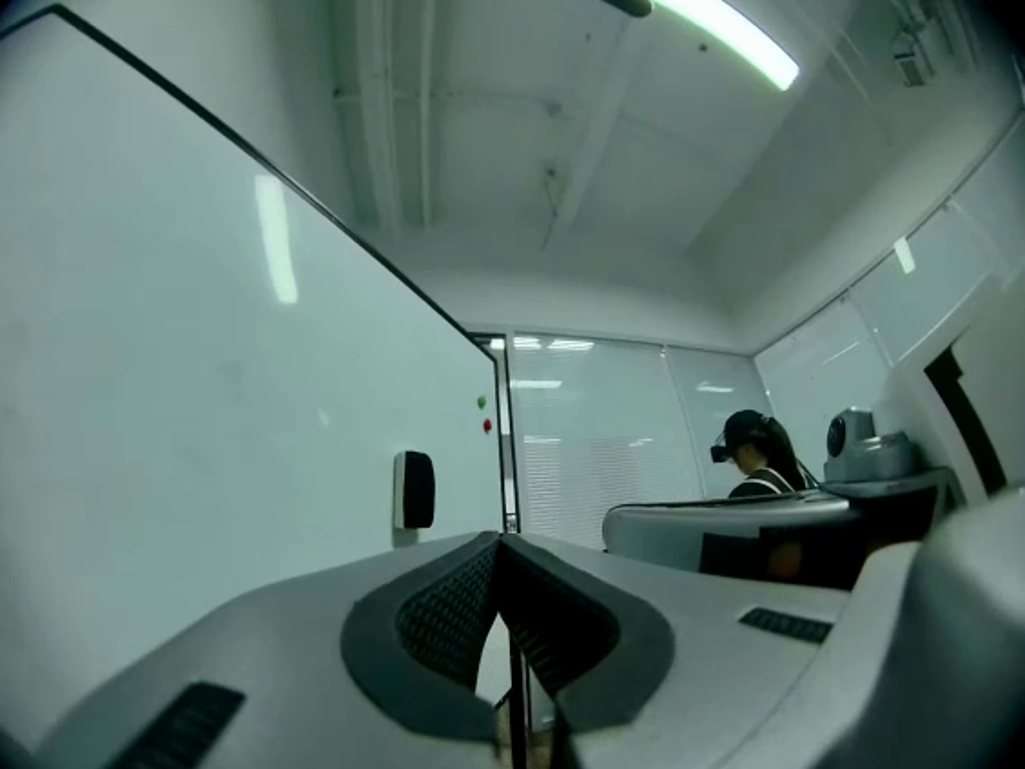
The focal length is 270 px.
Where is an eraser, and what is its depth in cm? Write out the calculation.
Pixel: (414, 490)
Edge pixels: (413, 452), (413, 530)
Apparent span = 530 - 452 = 78 px
Real span ≈ 11.1 cm
Distance from the camera = focal length * real span / apparent span = 270 * 11.1 / 78 = 38.4 cm
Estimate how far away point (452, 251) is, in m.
2.006
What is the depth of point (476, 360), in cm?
70.3
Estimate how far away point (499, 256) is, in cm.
204.5
